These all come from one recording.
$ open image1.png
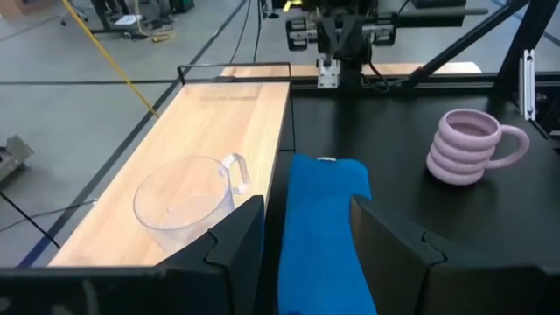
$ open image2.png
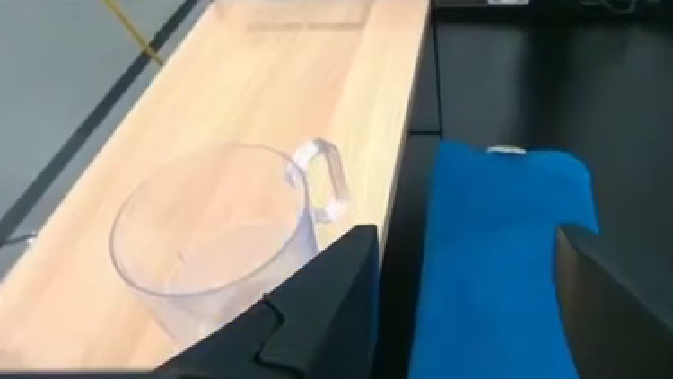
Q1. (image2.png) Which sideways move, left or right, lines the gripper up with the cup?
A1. left

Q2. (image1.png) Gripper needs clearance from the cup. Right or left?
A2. right

